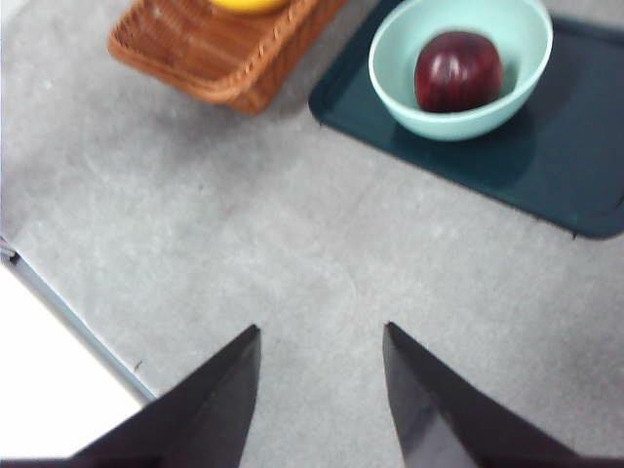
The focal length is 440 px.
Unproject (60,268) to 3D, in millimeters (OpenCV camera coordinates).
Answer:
(-242, 34, 413)

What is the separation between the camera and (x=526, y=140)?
32.2 centimetres

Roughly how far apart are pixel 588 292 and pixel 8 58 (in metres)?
0.74

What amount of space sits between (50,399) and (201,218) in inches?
7.45

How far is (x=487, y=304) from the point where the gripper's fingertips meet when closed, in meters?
0.20

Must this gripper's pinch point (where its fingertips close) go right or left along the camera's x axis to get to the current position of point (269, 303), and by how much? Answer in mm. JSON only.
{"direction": "left", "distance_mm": 39}

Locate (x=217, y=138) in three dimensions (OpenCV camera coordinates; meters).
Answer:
(-0.097, -0.090, 0.420)

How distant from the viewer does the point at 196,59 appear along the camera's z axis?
459mm

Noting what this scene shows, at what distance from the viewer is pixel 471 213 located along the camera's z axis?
31.5cm

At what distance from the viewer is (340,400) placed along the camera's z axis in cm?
29.0

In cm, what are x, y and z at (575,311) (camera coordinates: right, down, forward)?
(15.6, 4.8, 27.0)

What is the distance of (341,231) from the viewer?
34.0 cm

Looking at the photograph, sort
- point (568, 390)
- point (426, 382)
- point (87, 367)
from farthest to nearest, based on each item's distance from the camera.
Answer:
point (87, 367)
point (568, 390)
point (426, 382)

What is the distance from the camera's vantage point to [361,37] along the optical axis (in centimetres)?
41.2

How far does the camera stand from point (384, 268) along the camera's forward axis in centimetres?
31.7

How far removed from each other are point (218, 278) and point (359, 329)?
0.12m

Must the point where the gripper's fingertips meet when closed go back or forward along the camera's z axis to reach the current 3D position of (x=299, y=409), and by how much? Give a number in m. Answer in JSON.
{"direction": "forward", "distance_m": 0.172}

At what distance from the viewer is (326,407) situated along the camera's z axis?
29.1 cm

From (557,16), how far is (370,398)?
1.091 feet

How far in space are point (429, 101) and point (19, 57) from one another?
0.58 metres

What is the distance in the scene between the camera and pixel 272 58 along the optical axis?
1.188 ft

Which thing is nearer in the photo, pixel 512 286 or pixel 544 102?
pixel 512 286

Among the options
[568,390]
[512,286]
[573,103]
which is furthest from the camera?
[573,103]

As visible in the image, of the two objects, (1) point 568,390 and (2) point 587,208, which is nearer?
(1) point 568,390

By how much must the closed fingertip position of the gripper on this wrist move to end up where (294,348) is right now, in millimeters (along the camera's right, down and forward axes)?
(-19, 53, 190)

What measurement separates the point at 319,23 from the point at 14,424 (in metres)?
0.44

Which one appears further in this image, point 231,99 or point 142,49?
point 142,49
